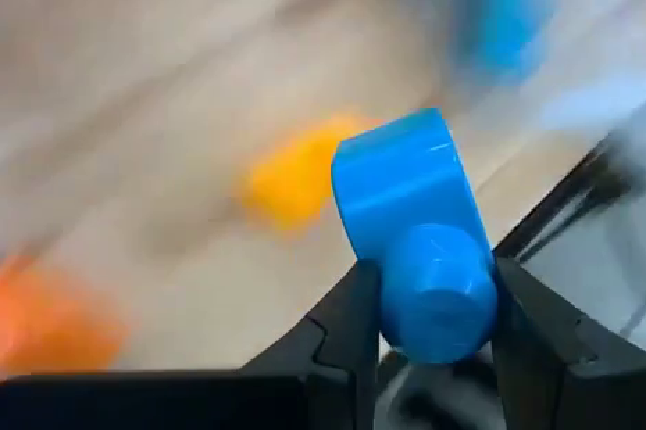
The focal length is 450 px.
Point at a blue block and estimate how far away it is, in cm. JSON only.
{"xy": [403, 194], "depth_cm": 10.2}
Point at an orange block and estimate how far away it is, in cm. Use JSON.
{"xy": [282, 190], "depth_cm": 24.8}
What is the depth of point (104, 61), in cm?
21.1
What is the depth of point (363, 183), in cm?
10.5
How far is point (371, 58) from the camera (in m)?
0.28
